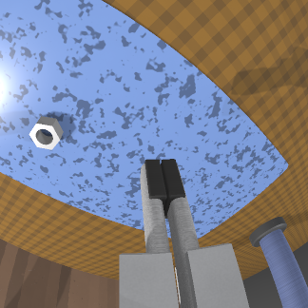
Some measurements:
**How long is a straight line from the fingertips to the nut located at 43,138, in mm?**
Roughly 119 mm.

